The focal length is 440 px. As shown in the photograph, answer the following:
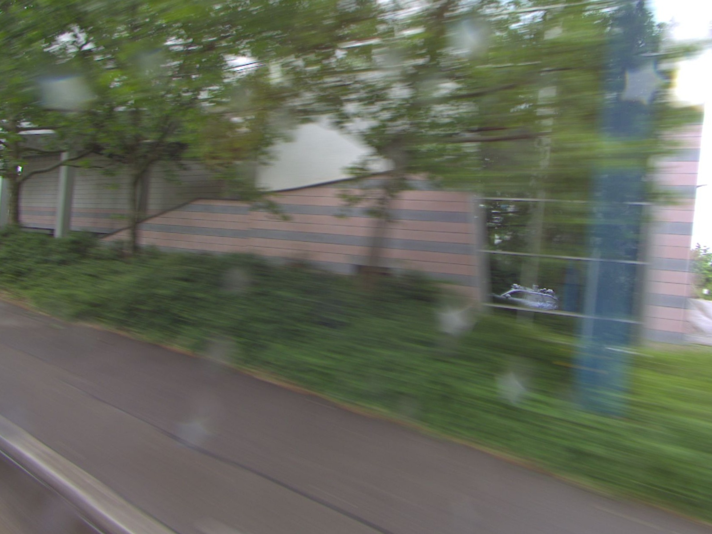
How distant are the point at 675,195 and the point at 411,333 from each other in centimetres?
440

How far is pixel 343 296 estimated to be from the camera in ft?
20.7

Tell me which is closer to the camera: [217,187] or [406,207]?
[406,207]

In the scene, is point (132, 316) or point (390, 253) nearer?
point (132, 316)

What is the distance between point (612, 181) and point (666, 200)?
3472 mm

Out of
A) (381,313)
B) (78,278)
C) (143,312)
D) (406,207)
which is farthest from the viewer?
(406,207)

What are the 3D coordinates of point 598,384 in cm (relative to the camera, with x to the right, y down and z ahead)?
(213, 99, 375)

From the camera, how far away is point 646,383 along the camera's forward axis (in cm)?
480

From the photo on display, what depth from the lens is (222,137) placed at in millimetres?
4880

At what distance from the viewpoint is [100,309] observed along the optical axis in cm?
711

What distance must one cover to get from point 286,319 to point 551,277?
7098mm

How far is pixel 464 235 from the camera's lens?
1088 centimetres

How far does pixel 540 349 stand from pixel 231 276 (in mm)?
4461

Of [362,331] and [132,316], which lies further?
[132,316]

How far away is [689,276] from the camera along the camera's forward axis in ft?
29.4

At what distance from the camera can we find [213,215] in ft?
49.8

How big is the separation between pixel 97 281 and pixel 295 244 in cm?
546

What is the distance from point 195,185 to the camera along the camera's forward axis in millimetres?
19943

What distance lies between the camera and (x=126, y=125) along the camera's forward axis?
22.5 ft

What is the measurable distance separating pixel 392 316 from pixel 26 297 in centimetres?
708

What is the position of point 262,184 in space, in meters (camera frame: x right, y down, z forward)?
(-2.79, -2.40, 13.44)

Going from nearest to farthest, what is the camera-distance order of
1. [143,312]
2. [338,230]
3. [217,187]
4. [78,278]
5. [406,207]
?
[143,312]
[78,278]
[406,207]
[338,230]
[217,187]

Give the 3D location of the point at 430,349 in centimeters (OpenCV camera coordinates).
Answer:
(77, 82, 446)
